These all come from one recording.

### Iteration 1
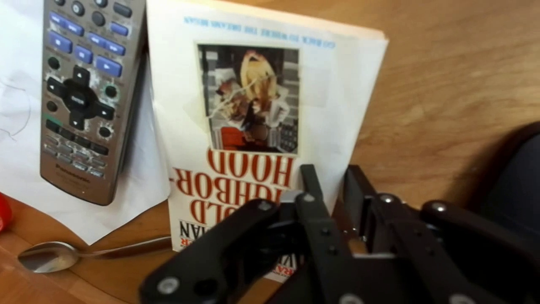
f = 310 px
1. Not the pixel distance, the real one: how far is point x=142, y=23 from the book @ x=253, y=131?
7.3 centimetres.

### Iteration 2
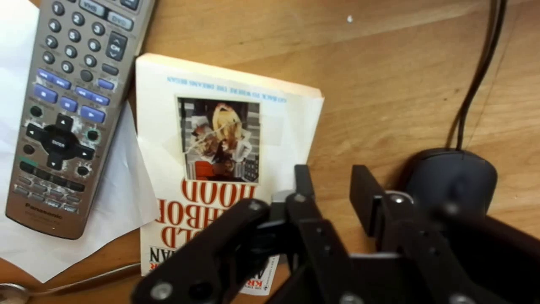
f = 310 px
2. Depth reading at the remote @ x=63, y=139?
18.6 centimetres.
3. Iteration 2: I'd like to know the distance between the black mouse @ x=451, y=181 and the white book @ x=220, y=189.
14.9 centimetres.
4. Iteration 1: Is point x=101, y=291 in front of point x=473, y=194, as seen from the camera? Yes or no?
No.
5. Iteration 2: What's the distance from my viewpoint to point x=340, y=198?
23.1 centimetres.
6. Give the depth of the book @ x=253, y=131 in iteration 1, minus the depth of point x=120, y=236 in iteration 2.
-9.9 centimetres.
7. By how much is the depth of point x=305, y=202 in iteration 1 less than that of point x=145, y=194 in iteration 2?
8.2 centimetres.
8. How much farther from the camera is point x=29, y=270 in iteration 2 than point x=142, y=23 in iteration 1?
14.2 centimetres.
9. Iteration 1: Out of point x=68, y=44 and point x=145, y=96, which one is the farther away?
Point x=145, y=96.
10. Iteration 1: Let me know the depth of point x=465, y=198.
17.7 centimetres.
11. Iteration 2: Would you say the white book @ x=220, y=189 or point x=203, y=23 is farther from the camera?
The white book @ x=220, y=189.
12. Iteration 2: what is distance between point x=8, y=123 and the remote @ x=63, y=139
5.0 centimetres.
